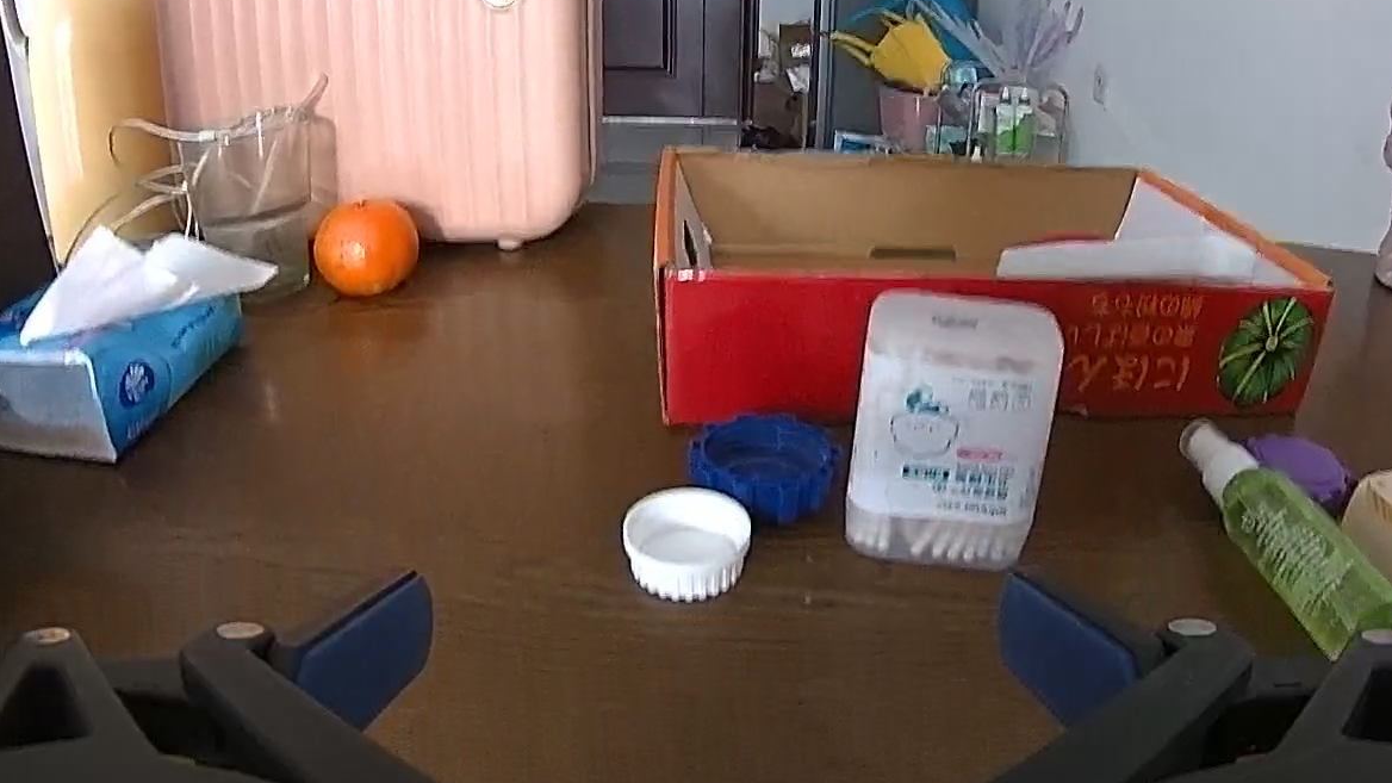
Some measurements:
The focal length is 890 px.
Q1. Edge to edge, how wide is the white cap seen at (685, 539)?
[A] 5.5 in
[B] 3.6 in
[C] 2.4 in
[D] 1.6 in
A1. [D] 1.6 in

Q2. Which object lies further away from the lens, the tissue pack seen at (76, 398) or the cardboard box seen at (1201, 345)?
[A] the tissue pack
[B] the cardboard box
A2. [B] the cardboard box

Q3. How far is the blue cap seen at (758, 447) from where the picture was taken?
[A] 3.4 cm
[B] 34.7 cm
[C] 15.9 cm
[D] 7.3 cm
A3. [B] 34.7 cm

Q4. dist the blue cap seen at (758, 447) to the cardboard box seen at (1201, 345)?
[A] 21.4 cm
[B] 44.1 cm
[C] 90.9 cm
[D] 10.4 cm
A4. [A] 21.4 cm

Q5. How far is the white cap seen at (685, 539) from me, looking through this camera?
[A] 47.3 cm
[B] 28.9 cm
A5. [B] 28.9 cm

